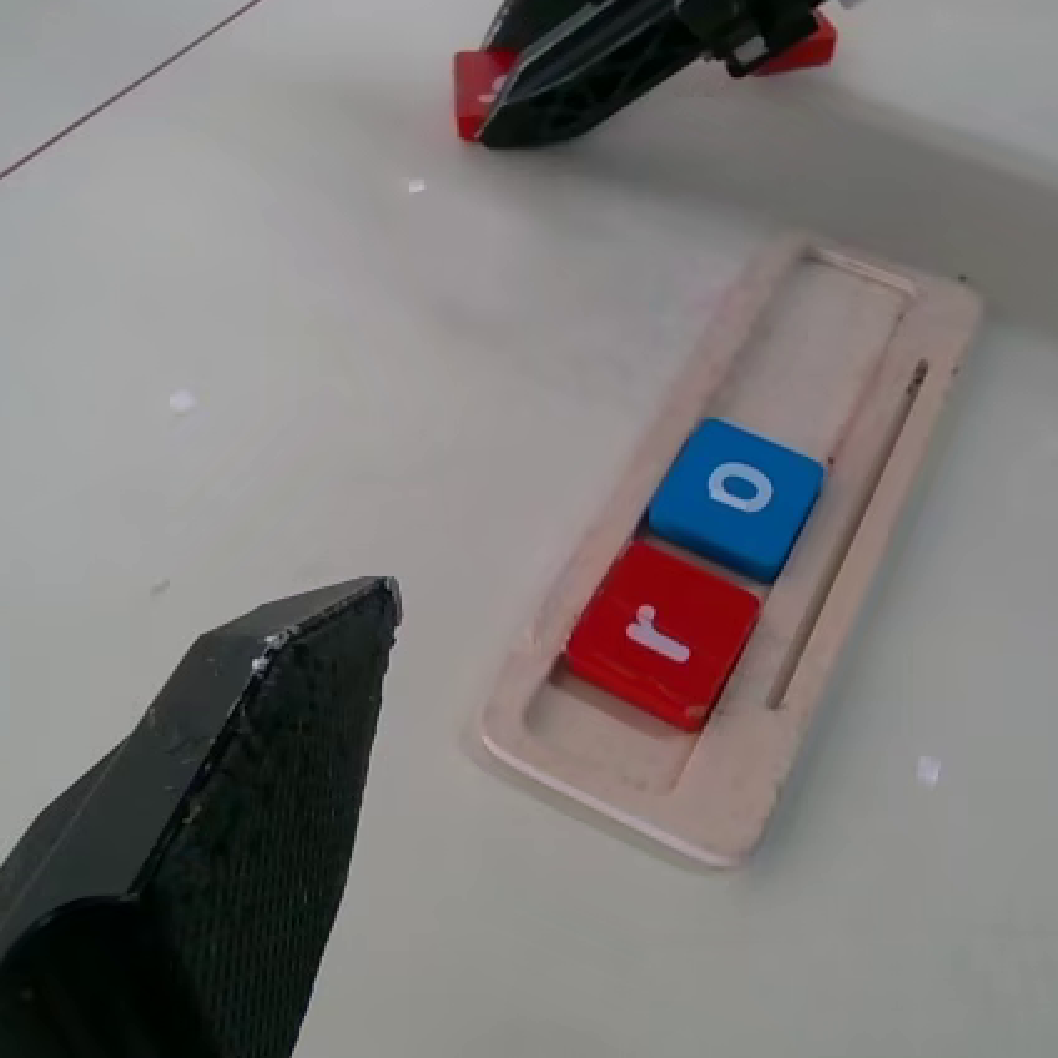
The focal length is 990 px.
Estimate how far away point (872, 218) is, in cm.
27.9
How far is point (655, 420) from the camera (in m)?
0.235
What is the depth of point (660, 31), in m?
0.255
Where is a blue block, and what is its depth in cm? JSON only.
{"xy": [734, 500], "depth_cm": 21.6}
